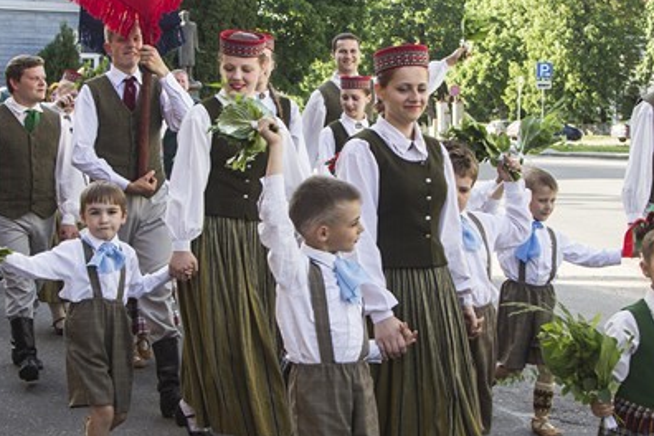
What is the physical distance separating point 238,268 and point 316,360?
1.85 m

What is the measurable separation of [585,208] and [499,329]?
1376cm

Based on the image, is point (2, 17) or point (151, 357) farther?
point (2, 17)

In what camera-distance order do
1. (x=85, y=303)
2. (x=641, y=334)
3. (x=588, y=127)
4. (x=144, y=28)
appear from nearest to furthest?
(x=641, y=334), (x=85, y=303), (x=144, y=28), (x=588, y=127)

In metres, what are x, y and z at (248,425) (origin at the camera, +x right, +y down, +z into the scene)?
(-0.38, 1.00, 5.77)

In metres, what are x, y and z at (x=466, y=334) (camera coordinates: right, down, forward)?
(0.56, 0.46, 4.81)

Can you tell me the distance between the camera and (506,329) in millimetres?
6546

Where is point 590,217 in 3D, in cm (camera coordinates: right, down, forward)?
(402, -1, 1837)

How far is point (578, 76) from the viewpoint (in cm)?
5685

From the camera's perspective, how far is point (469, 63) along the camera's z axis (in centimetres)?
6225

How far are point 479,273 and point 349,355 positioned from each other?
4.81 feet

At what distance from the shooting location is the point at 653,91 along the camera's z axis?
6802 mm

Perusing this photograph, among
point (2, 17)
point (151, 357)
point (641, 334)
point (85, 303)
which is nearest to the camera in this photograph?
point (641, 334)

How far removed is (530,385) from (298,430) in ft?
12.1

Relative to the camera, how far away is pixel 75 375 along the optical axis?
5.45 m

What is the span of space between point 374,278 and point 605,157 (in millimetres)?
39776

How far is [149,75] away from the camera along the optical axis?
6.77m

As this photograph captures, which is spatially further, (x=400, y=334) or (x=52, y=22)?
(x=52, y=22)

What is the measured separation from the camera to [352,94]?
26.0ft

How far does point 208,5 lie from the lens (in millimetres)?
35049

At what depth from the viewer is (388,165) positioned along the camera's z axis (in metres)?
4.65

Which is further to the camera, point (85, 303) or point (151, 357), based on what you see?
point (151, 357)

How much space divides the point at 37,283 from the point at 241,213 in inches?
120
